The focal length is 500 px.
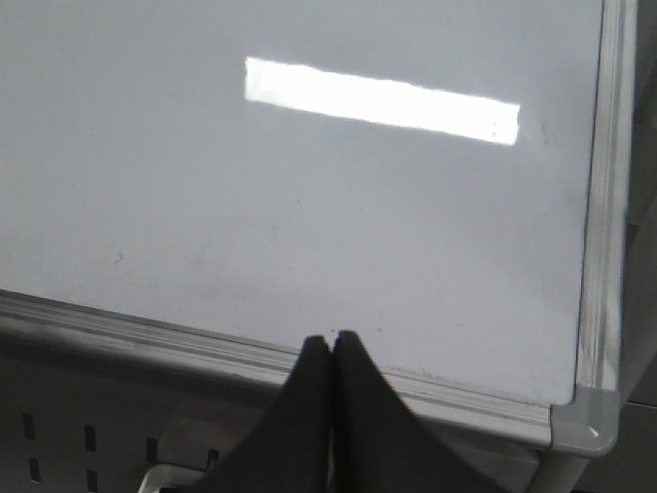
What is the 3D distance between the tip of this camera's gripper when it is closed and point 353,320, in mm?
125

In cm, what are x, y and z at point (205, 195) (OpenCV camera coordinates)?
(-6.3, -2.0, 25.2)

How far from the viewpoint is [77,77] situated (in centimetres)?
26.2

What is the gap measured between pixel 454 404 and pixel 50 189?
8.53 inches

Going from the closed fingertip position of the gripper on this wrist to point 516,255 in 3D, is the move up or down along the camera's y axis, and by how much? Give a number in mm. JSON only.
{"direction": "up", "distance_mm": 22}

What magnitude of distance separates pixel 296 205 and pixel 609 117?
0.173 meters

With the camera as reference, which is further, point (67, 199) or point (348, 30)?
point (348, 30)

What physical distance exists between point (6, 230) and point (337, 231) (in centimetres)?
15.9

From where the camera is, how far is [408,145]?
0.865 feet

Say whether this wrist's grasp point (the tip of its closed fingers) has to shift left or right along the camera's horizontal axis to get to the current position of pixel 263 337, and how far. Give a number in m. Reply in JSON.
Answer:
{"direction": "left", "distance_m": 0.034}

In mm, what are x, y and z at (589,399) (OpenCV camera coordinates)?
(116, 74, 229)

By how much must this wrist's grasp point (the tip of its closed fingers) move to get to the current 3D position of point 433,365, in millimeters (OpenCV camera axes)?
(46, 28, 118)

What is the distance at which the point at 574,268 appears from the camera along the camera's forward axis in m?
0.249

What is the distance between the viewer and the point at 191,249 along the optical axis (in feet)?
0.806

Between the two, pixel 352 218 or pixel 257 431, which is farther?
pixel 352 218

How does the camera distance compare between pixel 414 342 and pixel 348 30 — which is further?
pixel 348 30

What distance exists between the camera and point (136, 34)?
0.269 m

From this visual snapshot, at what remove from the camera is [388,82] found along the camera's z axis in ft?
0.891

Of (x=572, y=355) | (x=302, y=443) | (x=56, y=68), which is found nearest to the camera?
(x=302, y=443)

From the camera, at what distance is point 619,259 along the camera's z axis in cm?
25.0

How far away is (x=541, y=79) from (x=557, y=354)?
5.73 inches

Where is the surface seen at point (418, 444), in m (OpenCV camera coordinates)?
(0.012, 0.030, 0.073)

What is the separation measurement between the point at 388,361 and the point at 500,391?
52 mm

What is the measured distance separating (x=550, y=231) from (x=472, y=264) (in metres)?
0.044

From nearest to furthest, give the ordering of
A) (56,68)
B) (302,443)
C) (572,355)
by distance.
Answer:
1. (302,443)
2. (572,355)
3. (56,68)

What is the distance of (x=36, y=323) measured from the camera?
234 mm

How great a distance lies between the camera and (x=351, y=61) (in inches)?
10.77
